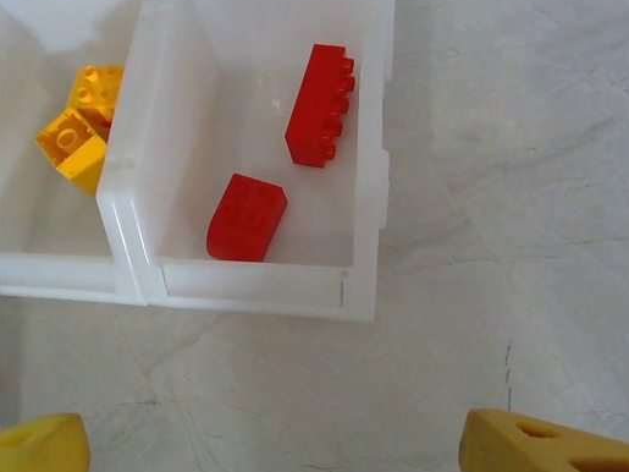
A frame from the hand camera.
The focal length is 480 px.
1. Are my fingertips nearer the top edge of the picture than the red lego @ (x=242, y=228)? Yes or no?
No.
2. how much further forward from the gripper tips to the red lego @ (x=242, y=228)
It's 18 cm.
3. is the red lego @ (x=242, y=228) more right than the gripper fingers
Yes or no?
No
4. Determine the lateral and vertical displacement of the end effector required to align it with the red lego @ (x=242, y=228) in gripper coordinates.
The gripper should go 1 cm to the left and 3 cm down.
